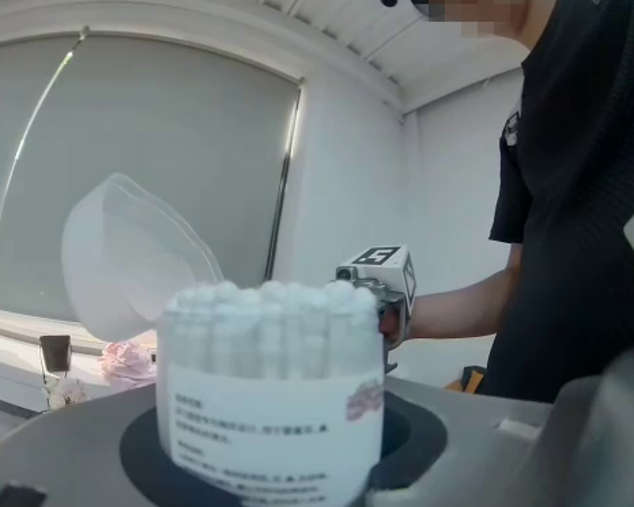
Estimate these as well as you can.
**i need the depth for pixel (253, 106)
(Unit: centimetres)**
Looks like 125.4 centimetres.

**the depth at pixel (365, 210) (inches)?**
Its depth is about 60.0 inches.

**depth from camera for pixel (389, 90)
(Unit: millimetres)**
It's about 1622 millimetres away.

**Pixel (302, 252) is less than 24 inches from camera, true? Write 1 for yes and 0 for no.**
0

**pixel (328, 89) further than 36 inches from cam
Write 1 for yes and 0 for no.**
1

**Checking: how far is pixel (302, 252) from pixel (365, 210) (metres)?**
About 0.617 metres, straight-line.

